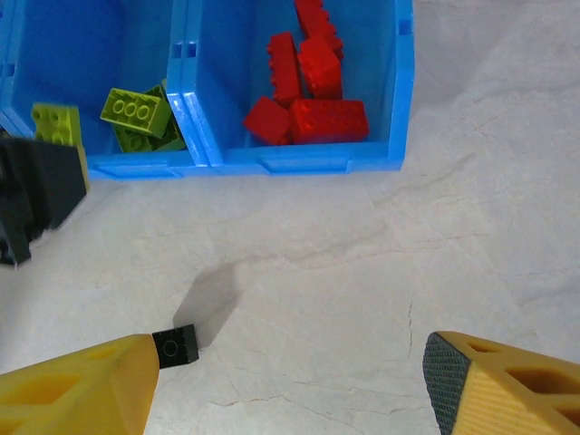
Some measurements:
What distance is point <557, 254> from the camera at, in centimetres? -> ~27.9 centimetres.
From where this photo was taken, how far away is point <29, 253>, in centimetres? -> ~19.8 centimetres.
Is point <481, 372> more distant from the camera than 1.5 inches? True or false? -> True.
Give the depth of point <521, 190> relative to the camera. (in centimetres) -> ~29.2 centimetres.
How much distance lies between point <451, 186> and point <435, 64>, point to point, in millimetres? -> ~114 millimetres.
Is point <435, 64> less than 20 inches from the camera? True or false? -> True.
